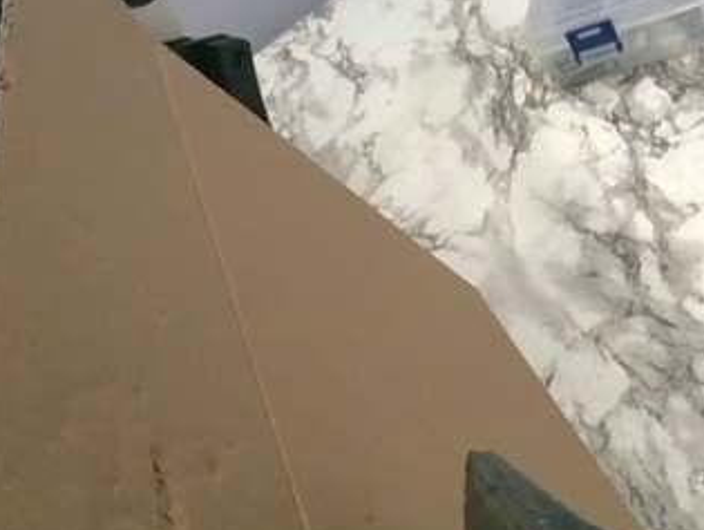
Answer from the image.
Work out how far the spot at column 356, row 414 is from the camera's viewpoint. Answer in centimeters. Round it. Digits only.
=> 16
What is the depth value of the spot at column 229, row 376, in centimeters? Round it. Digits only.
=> 13
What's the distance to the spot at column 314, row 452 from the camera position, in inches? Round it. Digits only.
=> 5
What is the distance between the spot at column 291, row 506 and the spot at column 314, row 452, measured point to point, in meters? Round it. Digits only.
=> 0.02
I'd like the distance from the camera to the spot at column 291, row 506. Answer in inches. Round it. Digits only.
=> 5
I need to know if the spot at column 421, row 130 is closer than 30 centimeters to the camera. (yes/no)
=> no
